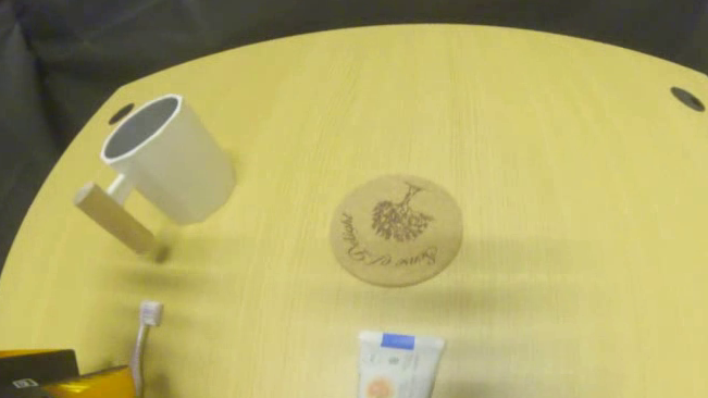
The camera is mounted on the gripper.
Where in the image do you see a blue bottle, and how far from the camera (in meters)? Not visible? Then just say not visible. not visible
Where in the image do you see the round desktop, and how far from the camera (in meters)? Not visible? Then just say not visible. column 624, row 309, 0.17m
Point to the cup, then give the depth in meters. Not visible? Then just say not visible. column 169, row 159, 0.23m
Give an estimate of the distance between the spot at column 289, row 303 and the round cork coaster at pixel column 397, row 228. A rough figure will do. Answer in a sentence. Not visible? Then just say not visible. The actual distance between the spot at column 289, row 303 and the round cork coaster at pixel column 397, row 228 is close to 0.09m.
